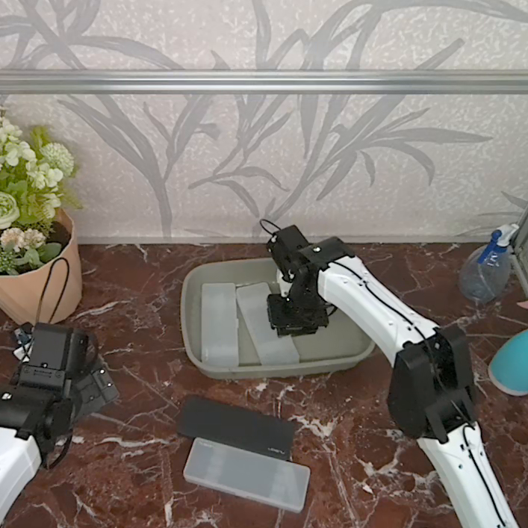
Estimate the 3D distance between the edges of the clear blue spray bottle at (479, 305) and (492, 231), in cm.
17.9
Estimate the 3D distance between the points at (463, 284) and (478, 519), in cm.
59.0
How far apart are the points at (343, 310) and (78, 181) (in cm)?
66.3
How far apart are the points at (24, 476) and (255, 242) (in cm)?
81.3
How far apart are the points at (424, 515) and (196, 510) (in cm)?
35.6
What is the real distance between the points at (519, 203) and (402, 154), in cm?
30.9
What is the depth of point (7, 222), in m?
0.919
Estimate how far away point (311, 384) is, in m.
1.010
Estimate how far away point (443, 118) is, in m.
1.049
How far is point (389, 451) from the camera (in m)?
0.927
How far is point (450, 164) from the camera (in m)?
1.133
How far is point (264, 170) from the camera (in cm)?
113.5
